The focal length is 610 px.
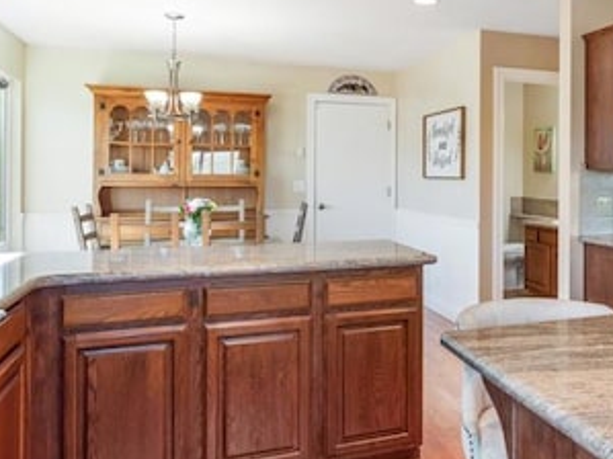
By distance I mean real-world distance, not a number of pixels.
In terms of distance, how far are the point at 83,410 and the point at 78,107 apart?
423 centimetres

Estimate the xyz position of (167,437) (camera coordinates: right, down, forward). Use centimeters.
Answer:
(-46, 73, 242)

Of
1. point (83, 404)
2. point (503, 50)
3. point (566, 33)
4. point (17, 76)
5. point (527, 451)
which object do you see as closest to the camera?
point (527, 451)

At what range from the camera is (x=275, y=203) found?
21.1 ft

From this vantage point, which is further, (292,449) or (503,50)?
(503,50)

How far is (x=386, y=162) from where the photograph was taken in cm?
636

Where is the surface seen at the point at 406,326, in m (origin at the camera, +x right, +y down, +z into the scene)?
(0.43, 0.40, 2.55)

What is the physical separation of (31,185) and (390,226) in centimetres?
328

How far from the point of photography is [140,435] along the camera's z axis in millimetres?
2400

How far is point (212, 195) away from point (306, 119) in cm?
118

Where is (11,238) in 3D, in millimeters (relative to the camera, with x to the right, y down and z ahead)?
(-2361, 39, 5780)

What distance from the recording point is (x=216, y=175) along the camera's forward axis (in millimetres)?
6018

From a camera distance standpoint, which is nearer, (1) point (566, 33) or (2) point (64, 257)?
(2) point (64, 257)

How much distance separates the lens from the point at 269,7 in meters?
4.15

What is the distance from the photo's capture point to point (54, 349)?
233cm

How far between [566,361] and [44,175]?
5.63m

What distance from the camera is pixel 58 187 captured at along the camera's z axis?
6.06 meters

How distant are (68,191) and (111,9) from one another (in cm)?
215

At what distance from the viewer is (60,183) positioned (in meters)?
6.06

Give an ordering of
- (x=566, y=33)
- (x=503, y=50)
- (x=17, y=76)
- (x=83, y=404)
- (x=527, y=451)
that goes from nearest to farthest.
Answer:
(x=527, y=451) < (x=83, y=404) < (x=566, y=33) < (x=503, y=50) < (x=17, y=76)

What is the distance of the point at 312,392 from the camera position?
8.20 feet

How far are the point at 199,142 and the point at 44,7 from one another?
1.85 metres
